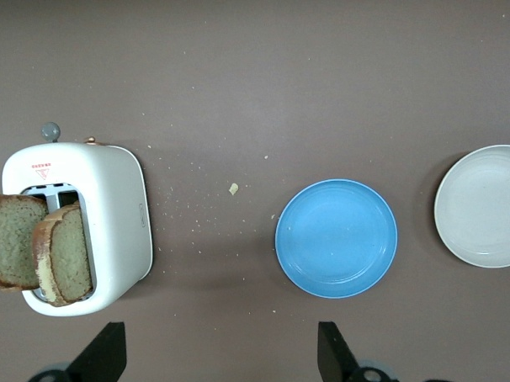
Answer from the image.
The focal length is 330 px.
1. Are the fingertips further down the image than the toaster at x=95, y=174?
Yes.
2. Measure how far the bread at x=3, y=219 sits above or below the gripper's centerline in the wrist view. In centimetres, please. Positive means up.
3.2
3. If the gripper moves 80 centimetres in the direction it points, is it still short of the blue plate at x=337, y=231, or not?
No.
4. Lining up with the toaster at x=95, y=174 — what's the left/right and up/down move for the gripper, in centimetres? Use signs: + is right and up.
(-17.3, 7.9)
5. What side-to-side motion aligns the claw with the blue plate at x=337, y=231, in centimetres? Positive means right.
16.7
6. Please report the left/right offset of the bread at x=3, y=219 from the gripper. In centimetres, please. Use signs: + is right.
-24.4
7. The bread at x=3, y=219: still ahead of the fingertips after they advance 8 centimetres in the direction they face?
Yes.
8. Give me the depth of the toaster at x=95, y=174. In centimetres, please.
40.2
